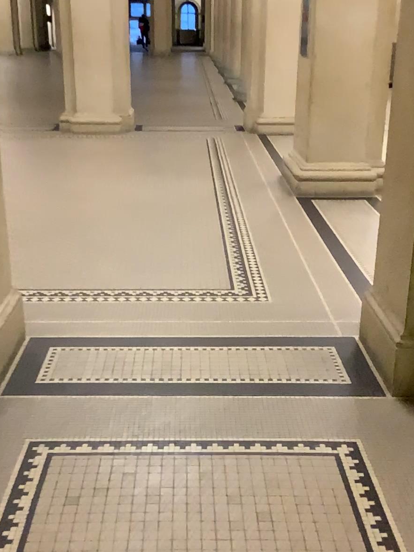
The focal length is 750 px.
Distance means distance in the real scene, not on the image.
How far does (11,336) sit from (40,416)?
75 cm

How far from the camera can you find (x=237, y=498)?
2435 mm

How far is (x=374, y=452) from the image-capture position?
8.88ft

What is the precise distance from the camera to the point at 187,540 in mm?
2231

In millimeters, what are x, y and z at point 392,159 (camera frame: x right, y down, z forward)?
(749, -469, 3060)

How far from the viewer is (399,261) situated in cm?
305

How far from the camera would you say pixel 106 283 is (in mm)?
4414

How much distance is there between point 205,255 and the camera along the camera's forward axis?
4.88 m

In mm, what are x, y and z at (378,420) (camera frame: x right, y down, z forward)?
(672, 569, 2938)

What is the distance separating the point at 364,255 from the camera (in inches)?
192

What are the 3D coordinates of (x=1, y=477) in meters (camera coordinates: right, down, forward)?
(-0.70, 0.68, 2.51)

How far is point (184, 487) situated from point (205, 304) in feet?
5.69

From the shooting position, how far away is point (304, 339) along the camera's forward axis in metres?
3.68

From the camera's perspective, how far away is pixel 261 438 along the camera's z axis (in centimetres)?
279
